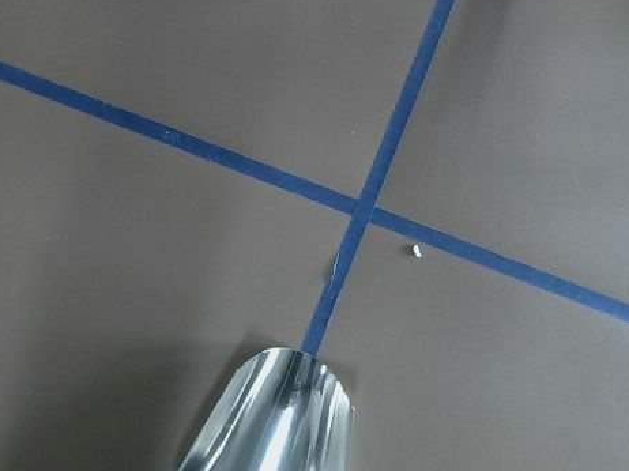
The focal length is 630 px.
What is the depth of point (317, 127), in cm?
36.9
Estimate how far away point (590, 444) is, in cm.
37.5
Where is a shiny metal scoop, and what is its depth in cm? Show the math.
Location: (279, 424)
Edges: (211, 415), (353, 415)
Apparent span = 353 - 211 = 142 px
True span ≈ 8.0 cm
Distance from the camera = focal length · true span / apparent span = 630 · 8.0 / 142 = 35.5 cm
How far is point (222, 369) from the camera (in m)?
0.36
